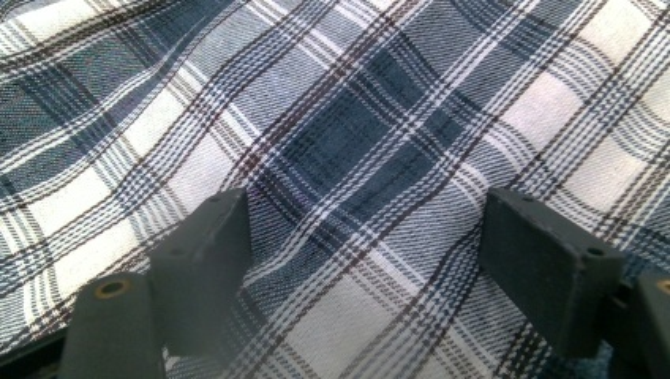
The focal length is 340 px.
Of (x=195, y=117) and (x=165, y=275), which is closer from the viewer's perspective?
(x=165, y=275)

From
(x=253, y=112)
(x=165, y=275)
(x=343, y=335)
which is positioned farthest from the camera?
(x=253, y=112)

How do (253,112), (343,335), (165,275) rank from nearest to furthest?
(165,275)
(343,335)
(253,112)

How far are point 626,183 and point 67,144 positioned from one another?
0.714ft

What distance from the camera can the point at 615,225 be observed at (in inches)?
4.39

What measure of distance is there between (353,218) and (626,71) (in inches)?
4.53

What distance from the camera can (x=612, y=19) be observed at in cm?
13.3

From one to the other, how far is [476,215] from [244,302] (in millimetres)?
77

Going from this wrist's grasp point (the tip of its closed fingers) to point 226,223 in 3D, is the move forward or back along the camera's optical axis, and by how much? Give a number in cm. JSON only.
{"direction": "back", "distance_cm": 3.0}

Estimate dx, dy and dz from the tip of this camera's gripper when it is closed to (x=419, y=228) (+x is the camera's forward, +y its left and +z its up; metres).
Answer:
(0.007, -0.021, -0.007)

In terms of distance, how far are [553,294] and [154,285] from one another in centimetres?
8.1

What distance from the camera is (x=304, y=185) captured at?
12.8 centimetres

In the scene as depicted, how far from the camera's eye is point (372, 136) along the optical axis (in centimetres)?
13.3

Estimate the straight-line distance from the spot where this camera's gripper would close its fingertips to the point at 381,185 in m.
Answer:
0.02

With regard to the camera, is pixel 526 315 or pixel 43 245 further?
pixel 43 245

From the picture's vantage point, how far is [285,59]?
0.14 meters

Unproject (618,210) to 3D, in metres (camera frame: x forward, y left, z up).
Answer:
(0.116, -0.097, -0.007)

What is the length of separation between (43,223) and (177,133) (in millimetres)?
63

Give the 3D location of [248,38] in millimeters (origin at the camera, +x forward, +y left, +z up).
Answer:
(148, 37, 65)

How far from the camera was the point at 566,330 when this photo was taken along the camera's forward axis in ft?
0.22

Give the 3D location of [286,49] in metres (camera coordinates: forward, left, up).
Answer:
(0.144, 0.020, 0.058)

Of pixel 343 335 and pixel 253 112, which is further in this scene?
pixel 253 112

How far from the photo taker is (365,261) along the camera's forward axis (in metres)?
0.12

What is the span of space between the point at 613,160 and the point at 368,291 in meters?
0.10

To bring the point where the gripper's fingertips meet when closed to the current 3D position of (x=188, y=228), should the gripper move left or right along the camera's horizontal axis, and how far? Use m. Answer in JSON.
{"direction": "left", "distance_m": 0.042}

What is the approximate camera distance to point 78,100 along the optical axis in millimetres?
153

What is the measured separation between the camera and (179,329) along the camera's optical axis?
0.07 meters
